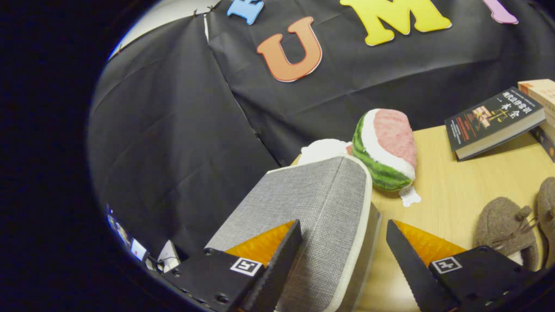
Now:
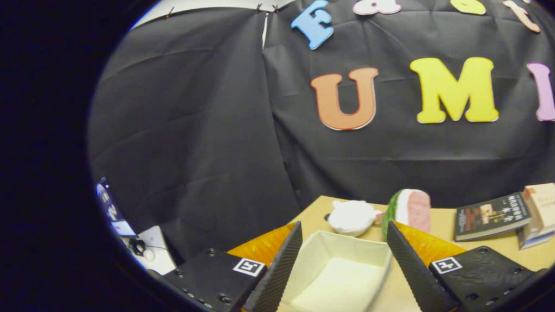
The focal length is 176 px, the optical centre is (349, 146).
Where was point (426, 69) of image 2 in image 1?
[356, 0]
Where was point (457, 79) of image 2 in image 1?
[390, 0]
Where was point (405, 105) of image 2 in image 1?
[349, 35]
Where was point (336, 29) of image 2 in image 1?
[266, 1]
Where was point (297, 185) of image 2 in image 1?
[278, 154]
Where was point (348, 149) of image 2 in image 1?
[309, 97]
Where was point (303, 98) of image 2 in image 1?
[254, 66]
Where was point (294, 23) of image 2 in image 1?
[229, 12]
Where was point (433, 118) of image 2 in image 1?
[382, 37]
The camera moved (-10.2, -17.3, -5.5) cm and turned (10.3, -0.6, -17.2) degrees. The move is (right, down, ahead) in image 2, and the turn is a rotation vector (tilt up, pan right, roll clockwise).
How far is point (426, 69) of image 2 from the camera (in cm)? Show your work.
In image 1: (356, 0)
Lens distortion: too large to triangulate
Depth by eye: about 61.0 cm
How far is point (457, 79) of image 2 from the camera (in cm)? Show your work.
In image 1: (390, 0)
Lens distortion: too large to triangulate
Depth by eye: about 56.5 cm
